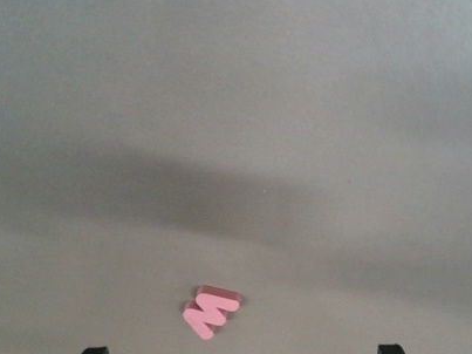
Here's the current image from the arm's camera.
Q: Width of the pink letter greater than 20 millimetres? Return a boolean.
A: true
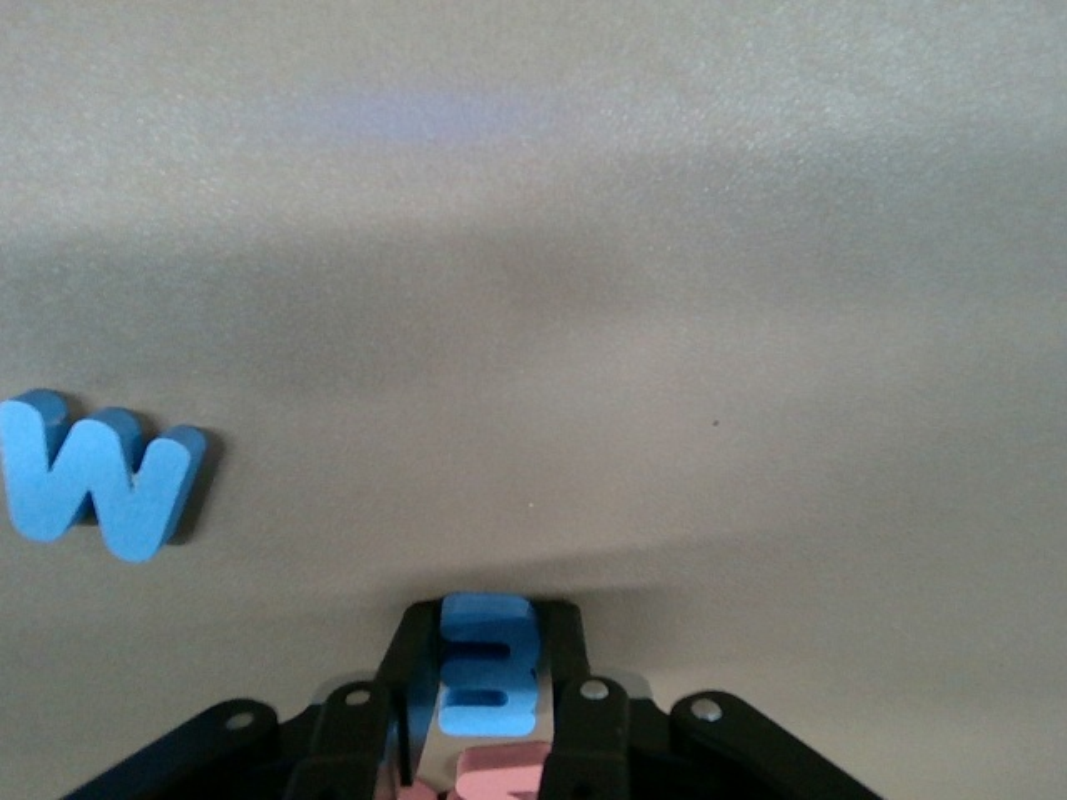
Q: Width of the small blue letter greater than 9.2 millimetres? Return a boolean.
A: true
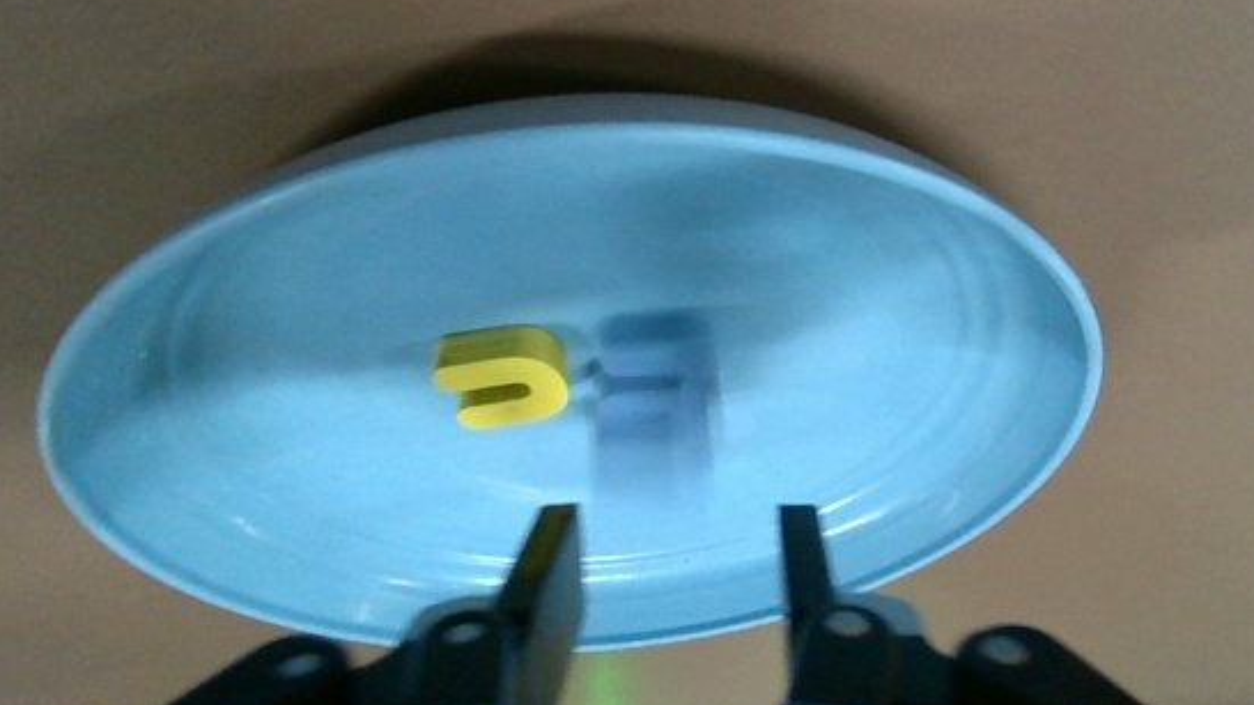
Q: Width of the yellow letter greater than 60 millimetres? Return a boolean.
A: false
